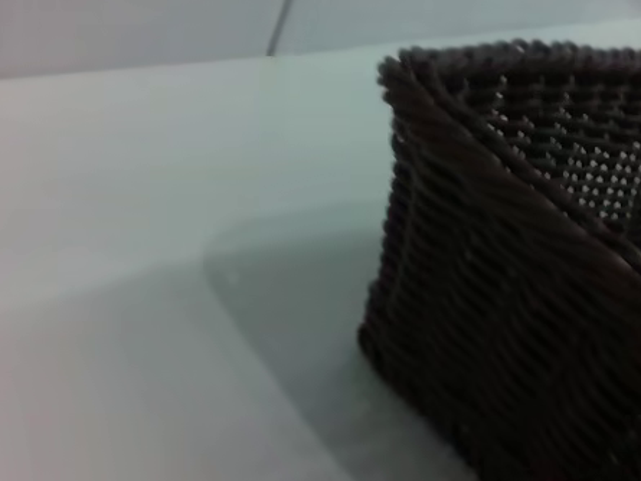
> Which has the larger distance to the camera, the basket wall @ column 568, row 306 or the spot at column 74, row 130?
The spot at column 74, row 130
> Which has the larger distance to the camera, the spot at column 77, row 124 or the spot at column 16, row 434?
The spot at column 77, row 124
> Which has the larger distance to the camera, the spot at column 463, row 308 or the spot at column 327, row 251?
The spot at column 327, row 251
> Let me check the distance from the spot at column 74, row 130 to the basket wall @ column 568, row 306.
26.7 cm
> How far apart, point to point, are the spot at column 183, row 183 and the spot at column 77, row 124?
6.3 cm
